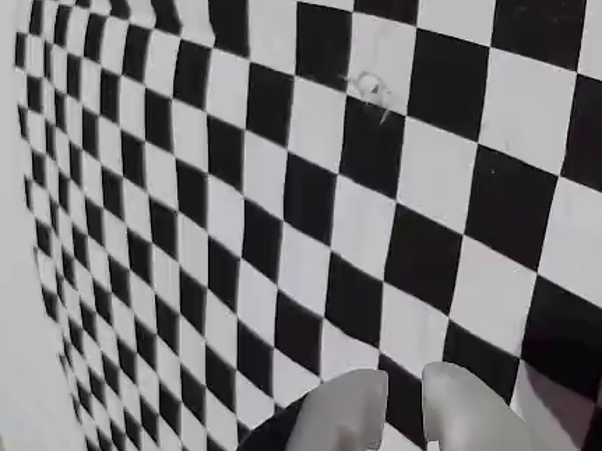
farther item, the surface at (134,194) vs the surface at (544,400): surface at (134,194)
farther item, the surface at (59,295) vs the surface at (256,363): surface at (59,295)
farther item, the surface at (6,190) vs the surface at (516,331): surface at (6,190)
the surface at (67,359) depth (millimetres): 407
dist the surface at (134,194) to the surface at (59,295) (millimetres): 137
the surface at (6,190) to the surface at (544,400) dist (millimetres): 378
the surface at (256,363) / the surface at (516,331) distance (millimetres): 103
